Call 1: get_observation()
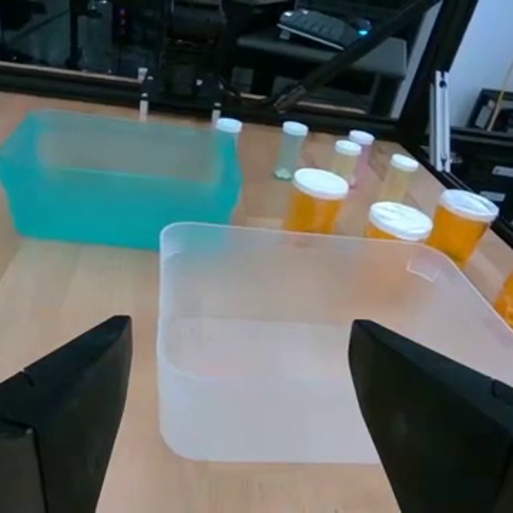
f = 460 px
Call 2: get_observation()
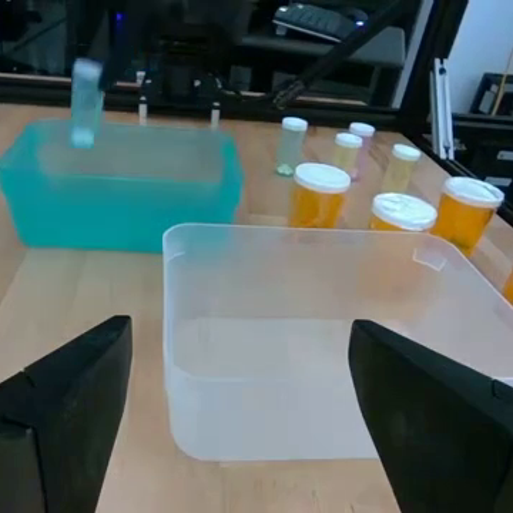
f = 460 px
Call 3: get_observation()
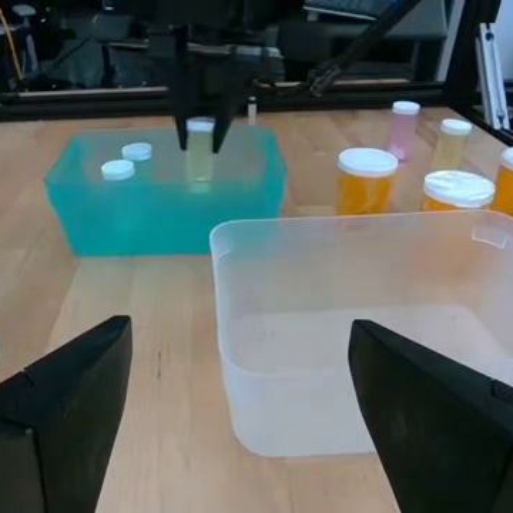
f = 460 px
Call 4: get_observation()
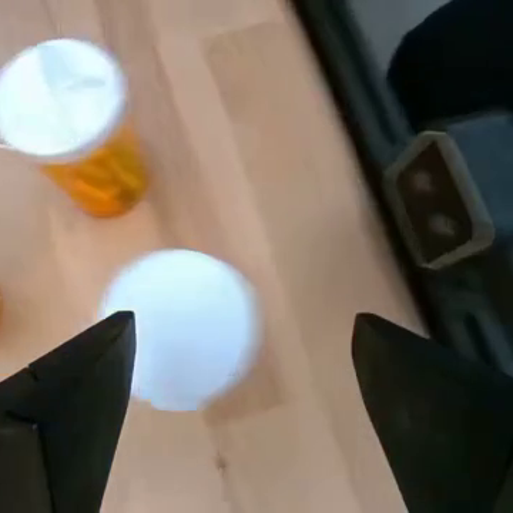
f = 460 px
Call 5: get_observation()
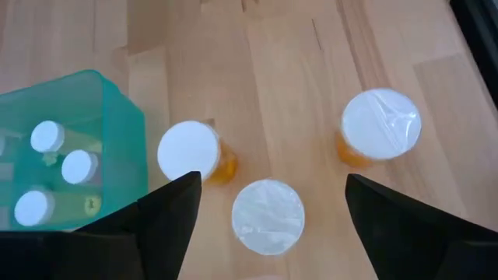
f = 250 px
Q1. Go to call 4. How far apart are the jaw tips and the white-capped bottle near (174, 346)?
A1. 28mm

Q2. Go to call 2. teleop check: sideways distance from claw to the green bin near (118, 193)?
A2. left: 73mm

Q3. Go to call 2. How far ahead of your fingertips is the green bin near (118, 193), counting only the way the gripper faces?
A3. 250mm

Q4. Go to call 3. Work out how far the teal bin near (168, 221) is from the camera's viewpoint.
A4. 371mm

